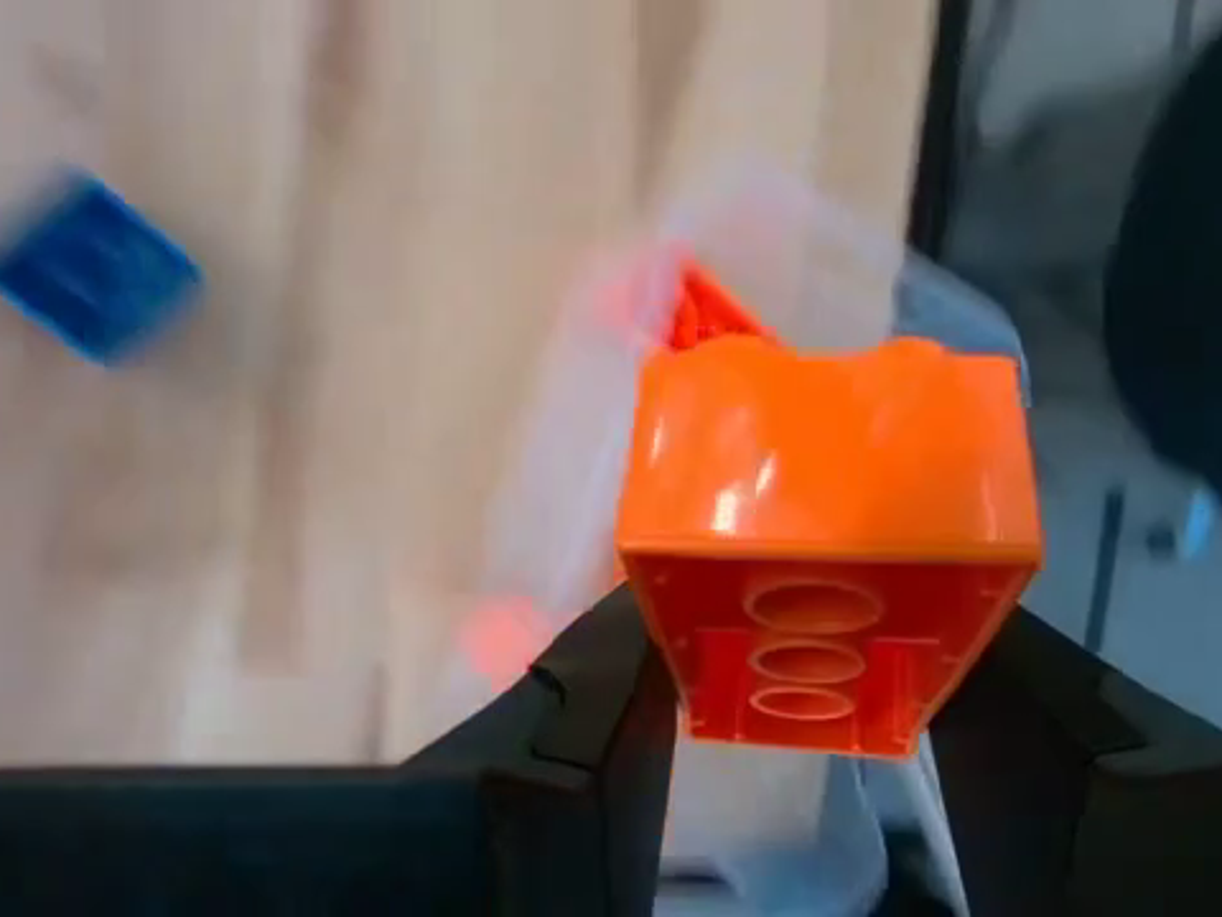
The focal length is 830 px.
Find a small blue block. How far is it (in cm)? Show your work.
Location: (95, 276)
Opposite edges: (45, 324), (136, 214)
Apparent size = √((136 − 45)² + (324 − 214)²) = 143 px
Actual size ≈ 3.3 cm
Depth = focal length × actual size ÷ apparent size = 830 × 3.3 ÷ 143 = 19.2 cm
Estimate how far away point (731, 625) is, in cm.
7.2
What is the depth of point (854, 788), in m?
0.355
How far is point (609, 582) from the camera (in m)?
0.293
